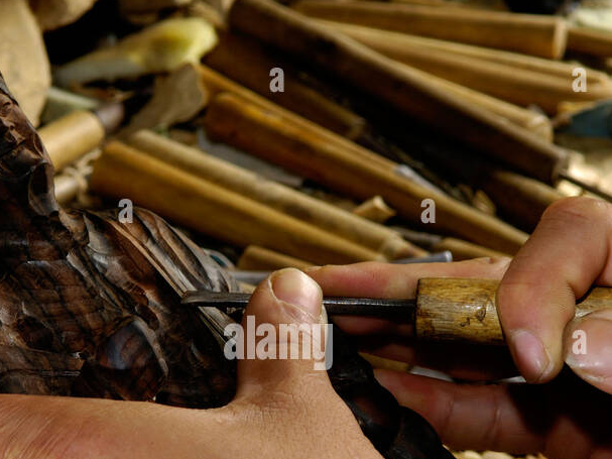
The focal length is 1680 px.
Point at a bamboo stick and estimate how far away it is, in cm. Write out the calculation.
Position in the image: (396, 88)
Edge pixels: (234, 4), (565, 169)
Size in the image = √((565 - 234)² + (169 - 4)²) = 370 px
Physical size ≈ 12.2 cm
Distance = focal length × physical size / size in the image = 1680 × 12.2 / 370 = 55.4 cm
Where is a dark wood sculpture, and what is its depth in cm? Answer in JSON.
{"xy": [108, 299], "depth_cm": 33.3}
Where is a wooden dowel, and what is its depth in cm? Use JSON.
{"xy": [601, 43], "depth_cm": 63.8}
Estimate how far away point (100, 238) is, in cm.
33.5
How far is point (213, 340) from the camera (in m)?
0.339
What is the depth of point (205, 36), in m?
0.591
